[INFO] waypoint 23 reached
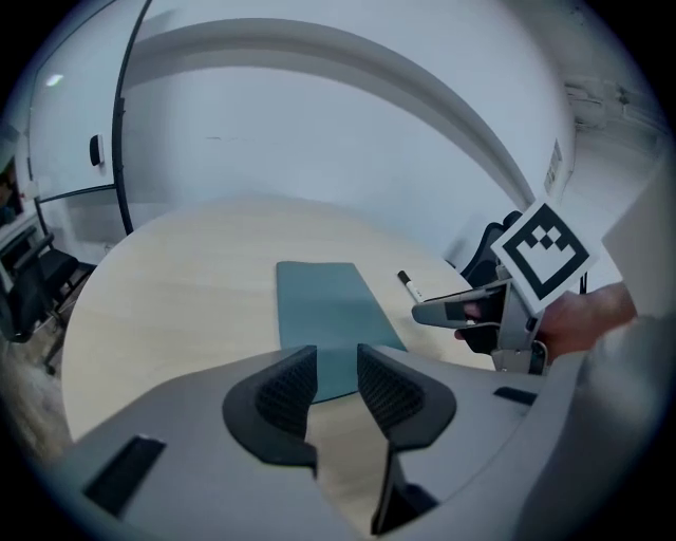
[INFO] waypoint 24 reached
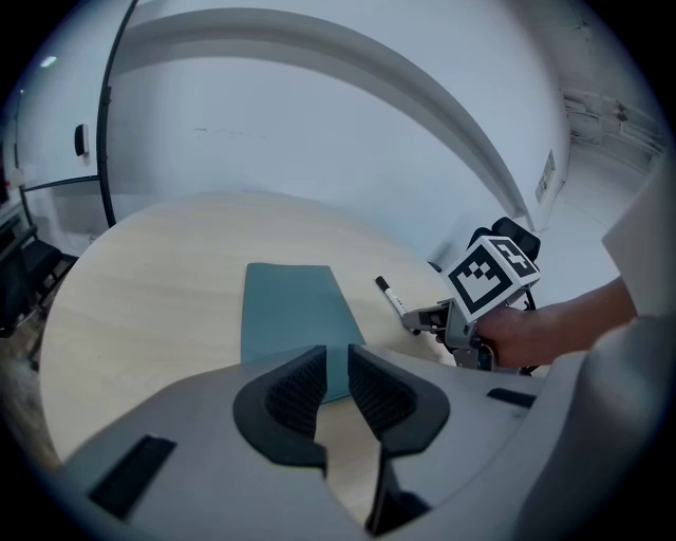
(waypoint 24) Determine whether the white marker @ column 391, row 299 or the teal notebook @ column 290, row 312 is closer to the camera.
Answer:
teal notebook
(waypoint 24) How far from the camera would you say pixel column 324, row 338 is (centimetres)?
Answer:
20.3
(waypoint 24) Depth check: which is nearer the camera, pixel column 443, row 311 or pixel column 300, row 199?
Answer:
pixel column 443, row 311
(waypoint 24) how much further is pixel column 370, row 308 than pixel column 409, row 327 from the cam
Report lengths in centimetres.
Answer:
3.7
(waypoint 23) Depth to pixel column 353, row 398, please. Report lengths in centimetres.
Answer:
14.8
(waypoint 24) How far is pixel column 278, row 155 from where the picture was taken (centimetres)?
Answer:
61.2
